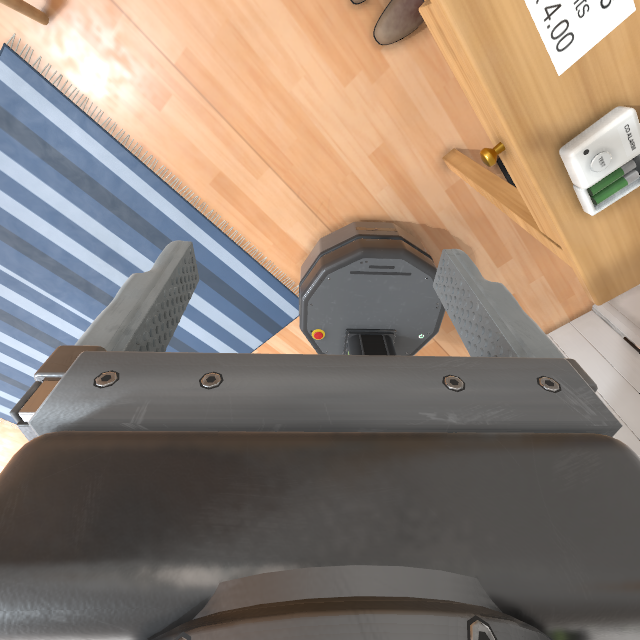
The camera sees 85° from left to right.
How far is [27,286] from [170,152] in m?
0.84

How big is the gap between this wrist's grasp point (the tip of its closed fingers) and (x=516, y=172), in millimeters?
515

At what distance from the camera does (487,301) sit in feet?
0.41

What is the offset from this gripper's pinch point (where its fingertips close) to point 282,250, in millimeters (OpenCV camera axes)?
(-142, -239, 1173)

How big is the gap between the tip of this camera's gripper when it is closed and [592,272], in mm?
544

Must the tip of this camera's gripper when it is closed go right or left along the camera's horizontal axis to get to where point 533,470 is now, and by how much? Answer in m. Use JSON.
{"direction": "right", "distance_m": 0.036}

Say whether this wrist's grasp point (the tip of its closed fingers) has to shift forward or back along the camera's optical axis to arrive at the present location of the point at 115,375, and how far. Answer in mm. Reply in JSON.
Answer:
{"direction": "back", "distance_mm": 91}

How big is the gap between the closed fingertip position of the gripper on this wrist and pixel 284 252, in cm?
120.8

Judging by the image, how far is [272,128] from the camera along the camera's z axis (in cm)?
108.6

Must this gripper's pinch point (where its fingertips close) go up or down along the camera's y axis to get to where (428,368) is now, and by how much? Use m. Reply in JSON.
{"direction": "down", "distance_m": 0.036}

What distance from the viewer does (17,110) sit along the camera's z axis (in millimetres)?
1034

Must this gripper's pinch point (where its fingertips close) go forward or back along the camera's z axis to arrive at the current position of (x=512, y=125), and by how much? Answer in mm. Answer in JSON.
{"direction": "forward", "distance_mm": 238}

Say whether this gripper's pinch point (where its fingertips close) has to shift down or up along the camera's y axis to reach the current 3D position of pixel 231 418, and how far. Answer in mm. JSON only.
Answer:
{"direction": "down", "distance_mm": 44}

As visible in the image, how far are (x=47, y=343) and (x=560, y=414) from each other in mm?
1970

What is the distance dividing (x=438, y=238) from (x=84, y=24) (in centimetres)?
123.6

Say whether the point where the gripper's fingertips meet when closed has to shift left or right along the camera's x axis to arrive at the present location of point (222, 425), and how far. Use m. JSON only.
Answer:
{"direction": "left", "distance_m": 0.017}

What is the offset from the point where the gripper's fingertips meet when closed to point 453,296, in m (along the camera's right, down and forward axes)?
(0.056, 0.016, -0.016)

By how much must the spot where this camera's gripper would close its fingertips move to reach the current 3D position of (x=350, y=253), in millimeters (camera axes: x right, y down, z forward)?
(95, -180, 918)

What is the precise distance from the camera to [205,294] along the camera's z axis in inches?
56.60

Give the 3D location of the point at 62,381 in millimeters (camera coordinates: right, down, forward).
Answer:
(-51, 12, 69)
